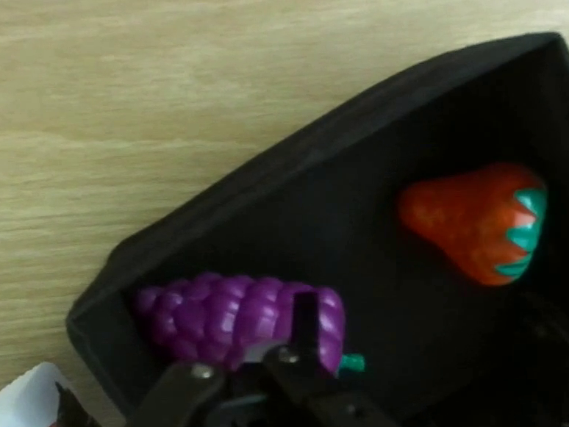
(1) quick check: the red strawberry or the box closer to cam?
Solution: box
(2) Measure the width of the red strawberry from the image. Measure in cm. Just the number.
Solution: 4.2
